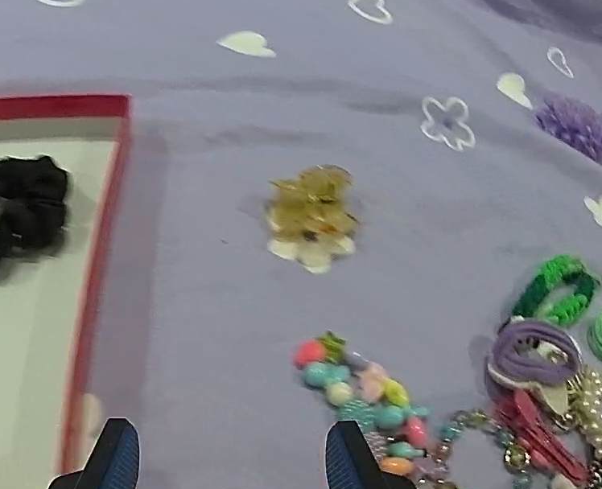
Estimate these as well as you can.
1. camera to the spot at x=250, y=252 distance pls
Close to 22.4 cm.
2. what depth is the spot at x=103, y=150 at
About 24.5 cm.
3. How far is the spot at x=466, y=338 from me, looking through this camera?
Estimated at 22.5 cm.
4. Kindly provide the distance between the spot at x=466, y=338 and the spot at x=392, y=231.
My estimate is 6.6 cm.
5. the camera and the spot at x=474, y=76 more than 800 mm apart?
No
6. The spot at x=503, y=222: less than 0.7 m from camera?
Yes
